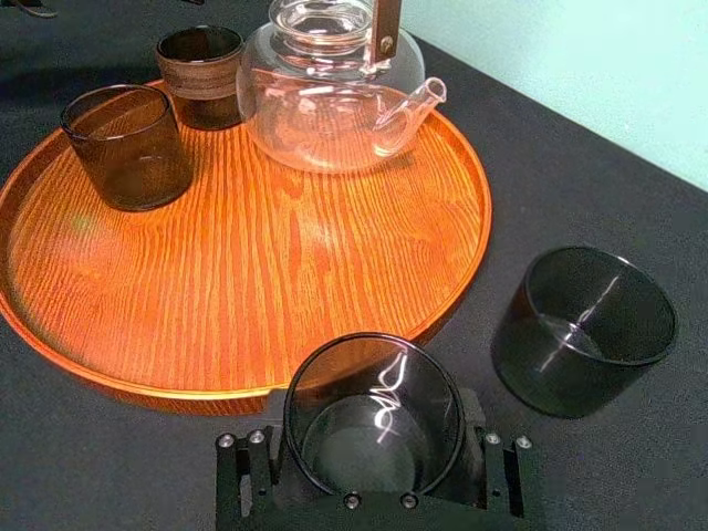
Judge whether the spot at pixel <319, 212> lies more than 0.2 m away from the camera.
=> yes
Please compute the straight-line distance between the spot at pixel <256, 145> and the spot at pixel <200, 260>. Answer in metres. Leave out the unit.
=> 0.126
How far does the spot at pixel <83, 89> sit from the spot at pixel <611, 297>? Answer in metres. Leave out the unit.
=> 0.473
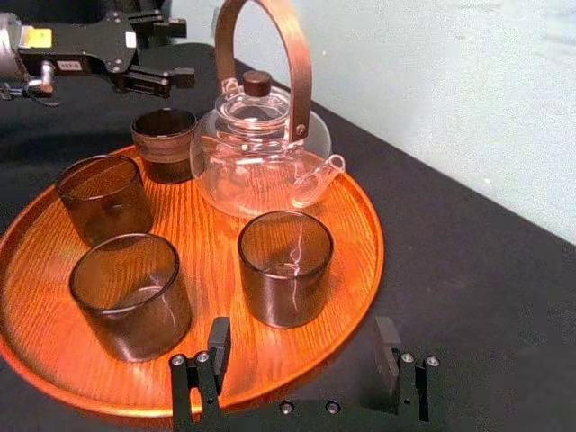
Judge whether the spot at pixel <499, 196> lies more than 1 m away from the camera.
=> no
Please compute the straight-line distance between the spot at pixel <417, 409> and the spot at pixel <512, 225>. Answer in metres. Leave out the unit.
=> 0.282
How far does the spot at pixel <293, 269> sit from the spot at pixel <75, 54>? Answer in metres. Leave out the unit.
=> 0.279
